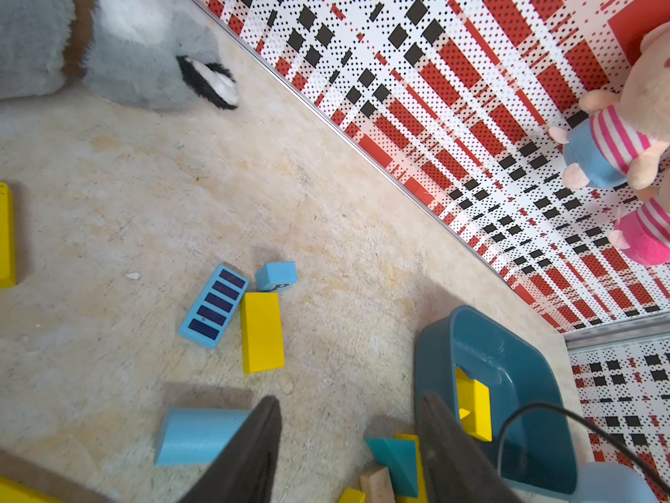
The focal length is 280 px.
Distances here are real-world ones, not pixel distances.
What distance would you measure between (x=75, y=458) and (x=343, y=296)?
0.757 ft

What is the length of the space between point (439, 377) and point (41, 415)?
30.8cm

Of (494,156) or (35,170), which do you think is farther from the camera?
(494,156)

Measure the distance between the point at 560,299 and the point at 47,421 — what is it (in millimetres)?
839

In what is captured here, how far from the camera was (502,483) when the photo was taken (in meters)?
0.06

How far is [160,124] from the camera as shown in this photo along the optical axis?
0.28m

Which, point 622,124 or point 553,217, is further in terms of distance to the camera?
point 553,217

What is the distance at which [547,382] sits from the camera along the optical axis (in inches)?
15.89

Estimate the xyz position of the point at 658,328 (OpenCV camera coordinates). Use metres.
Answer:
(0.705, 0.157, 0.581)

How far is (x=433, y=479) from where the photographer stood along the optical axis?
0.08 m

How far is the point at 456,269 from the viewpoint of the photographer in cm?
49.2

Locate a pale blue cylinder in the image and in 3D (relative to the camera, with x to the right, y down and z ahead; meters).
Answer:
(197, 436), at (-0.084, 0.106, 0.179)

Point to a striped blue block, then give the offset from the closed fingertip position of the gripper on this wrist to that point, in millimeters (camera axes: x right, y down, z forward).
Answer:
(213, 306), offset (-100, -9, 131)

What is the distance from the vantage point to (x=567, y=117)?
38.8 cm

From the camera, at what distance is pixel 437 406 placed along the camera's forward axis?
8.6 cm

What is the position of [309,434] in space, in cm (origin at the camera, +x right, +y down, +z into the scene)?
(-2.1, 14.7, 24.5)

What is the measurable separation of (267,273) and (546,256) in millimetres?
603

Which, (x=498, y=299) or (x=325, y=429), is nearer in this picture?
(x=325, y=429)

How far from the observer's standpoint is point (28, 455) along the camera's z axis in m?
0.16
